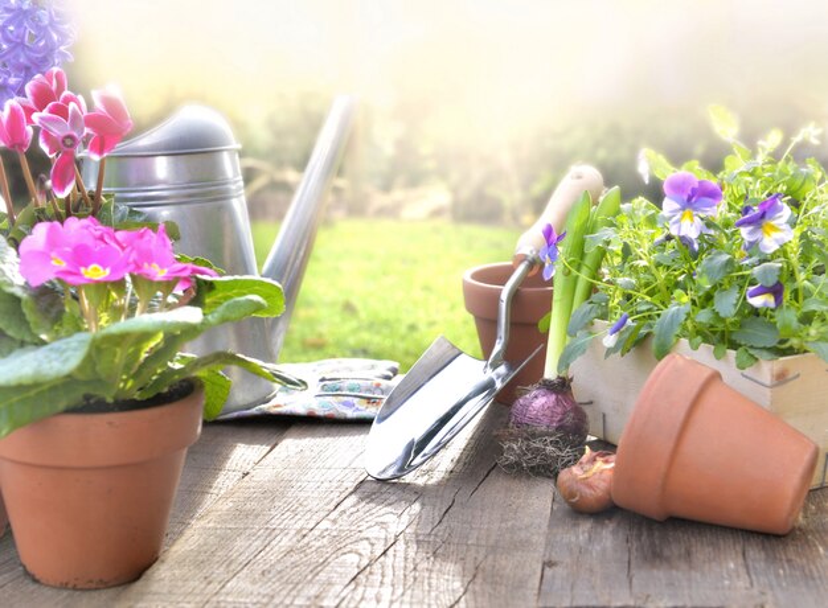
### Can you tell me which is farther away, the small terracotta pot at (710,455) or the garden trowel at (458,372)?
The garden trowel.

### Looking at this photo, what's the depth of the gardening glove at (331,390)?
Approximately 123.8 cm.

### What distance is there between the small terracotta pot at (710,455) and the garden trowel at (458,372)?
Approximately 25.4 cm.

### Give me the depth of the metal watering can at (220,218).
Approximately 119.3 cm.

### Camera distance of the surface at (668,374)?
Approximately 99.8 cm.

